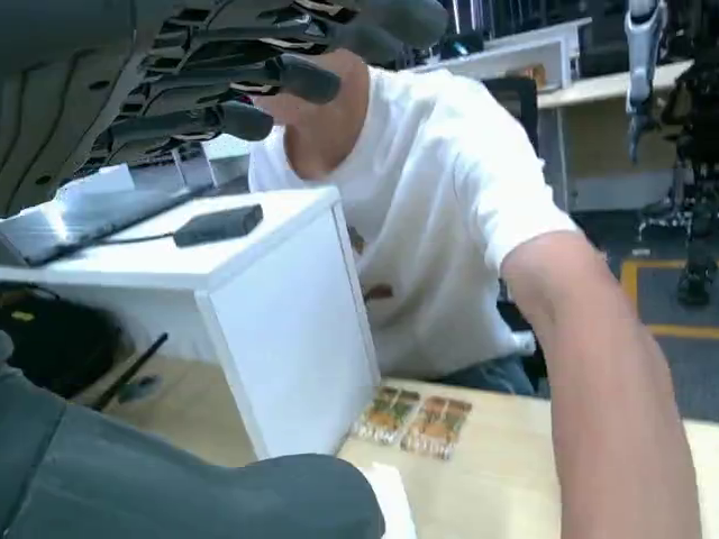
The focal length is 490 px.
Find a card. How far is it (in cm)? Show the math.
Position in the image: (429, 438)
Edge pixels: (416, 417), (457, 435)
Size in pixels = sqrt((457 - 416)**2 + (435 - 417)**2) = 45 px
Physical size ~ 4.6 cm
Depth = focal length * physical size / size in pixels = 490 * 4.6 / 45 = 50.1 cm
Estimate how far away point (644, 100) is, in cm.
168.3
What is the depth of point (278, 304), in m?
0.426
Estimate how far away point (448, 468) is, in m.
0.457
